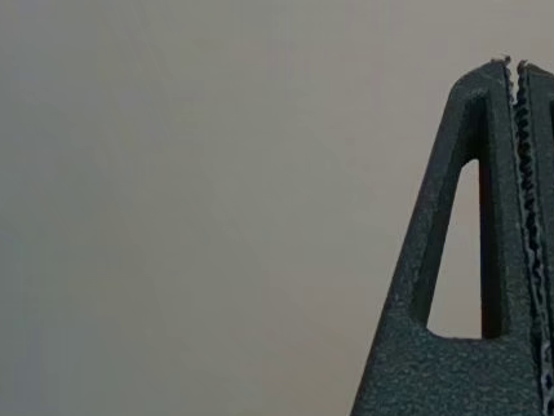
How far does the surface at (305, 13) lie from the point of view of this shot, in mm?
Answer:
roughly 558mm
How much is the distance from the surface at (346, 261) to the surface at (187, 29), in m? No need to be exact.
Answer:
roughly 0.24m
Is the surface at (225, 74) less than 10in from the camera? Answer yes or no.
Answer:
no
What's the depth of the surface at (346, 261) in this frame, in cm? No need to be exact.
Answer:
roughly 71cm
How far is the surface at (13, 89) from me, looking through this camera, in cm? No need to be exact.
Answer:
roughly 64cm
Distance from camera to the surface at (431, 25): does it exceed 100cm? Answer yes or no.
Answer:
no
